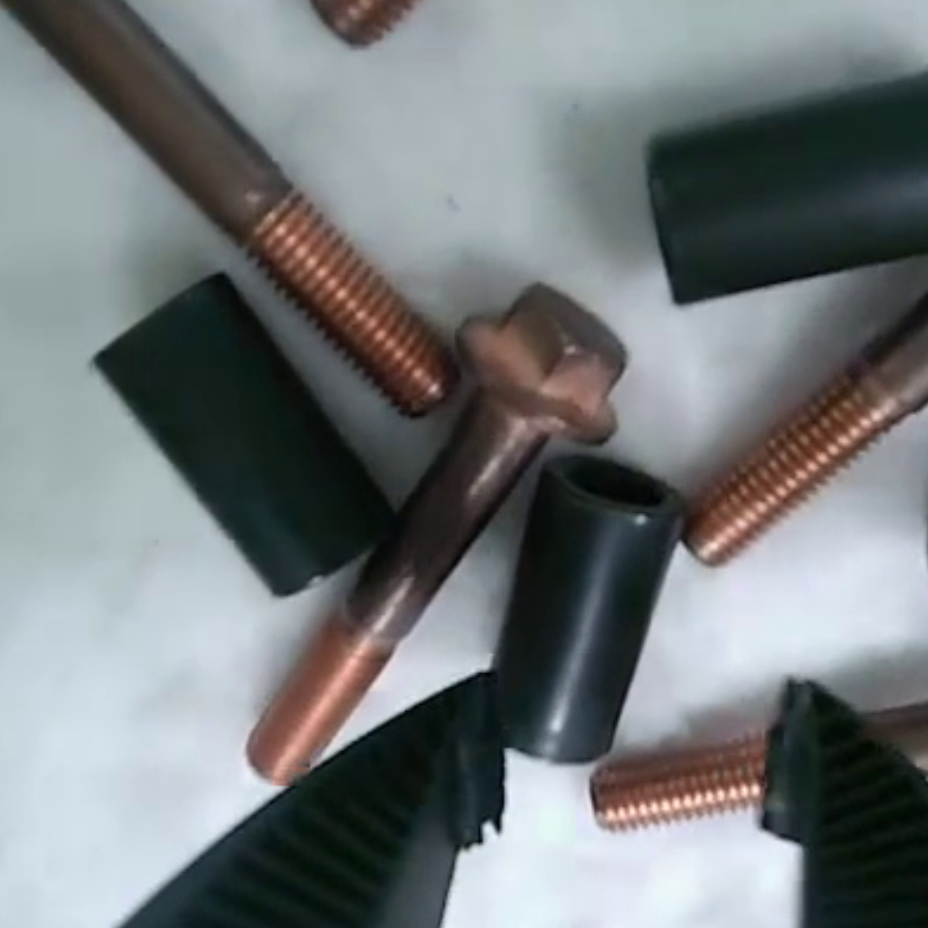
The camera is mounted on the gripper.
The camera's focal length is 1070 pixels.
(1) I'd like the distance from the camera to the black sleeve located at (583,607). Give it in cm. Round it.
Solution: It's 13 cm away.
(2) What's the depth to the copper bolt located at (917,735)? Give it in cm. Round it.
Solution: Approximately 14 cm.
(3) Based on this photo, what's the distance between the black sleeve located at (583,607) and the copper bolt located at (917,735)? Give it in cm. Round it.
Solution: About 5 cm apart.
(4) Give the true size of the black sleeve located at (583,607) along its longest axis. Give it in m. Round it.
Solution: close to 0.04 m
